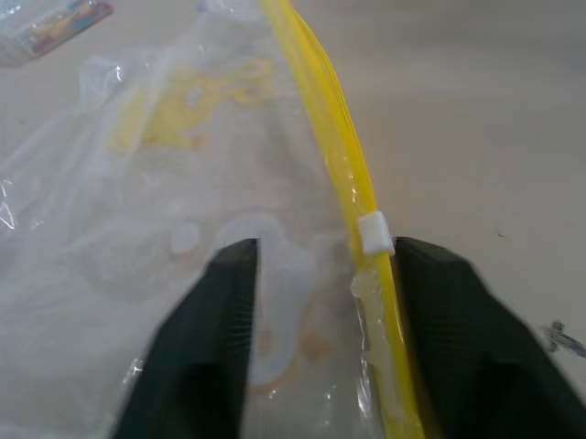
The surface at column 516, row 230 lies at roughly 0.089 meters from the camera.
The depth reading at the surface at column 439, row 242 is 0.088 meters.
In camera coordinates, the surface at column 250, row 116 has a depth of 0.151 meters.
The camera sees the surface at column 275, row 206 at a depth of 0.125 meters.
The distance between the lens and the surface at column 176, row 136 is 0.156 meters.
